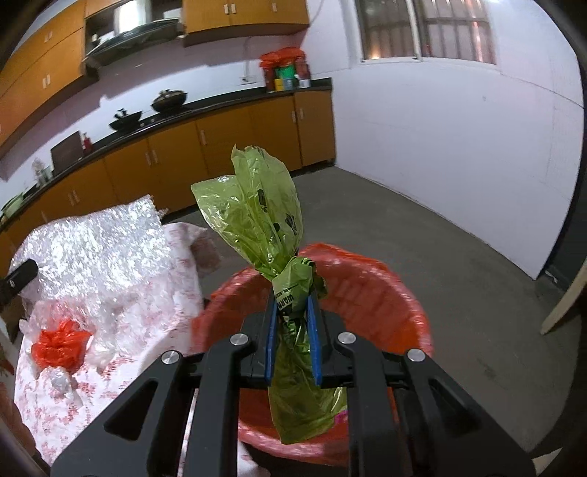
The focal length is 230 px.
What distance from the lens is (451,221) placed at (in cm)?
117.2

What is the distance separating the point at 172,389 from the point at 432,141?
1493 mm

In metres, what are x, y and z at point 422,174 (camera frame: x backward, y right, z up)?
(-1.262, 0.835, 0.415)

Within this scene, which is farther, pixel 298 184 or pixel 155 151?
pixel 298 184

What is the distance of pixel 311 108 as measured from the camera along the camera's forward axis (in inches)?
65.83

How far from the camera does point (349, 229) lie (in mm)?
1252

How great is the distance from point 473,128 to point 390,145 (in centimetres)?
66.5

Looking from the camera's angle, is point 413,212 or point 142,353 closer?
point 142,353

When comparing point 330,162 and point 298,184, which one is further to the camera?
point 330,162

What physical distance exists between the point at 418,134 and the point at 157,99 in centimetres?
187.0

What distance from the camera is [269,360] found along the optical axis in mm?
71

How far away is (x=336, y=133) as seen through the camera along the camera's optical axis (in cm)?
186.8

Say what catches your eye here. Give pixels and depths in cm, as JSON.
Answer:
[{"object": "red bag", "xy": [385, 293], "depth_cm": 29.1}, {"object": "grey floor", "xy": [422, 239], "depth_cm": 109.5}, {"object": "green plastic bag", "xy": [256, 216], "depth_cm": 13.9}]

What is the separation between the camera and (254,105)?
1.469 m

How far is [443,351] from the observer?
0.595 metres

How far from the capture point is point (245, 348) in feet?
0.240

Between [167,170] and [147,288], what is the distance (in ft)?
4.613

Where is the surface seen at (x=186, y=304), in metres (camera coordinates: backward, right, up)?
(-0.303, -0.161, -0.099)
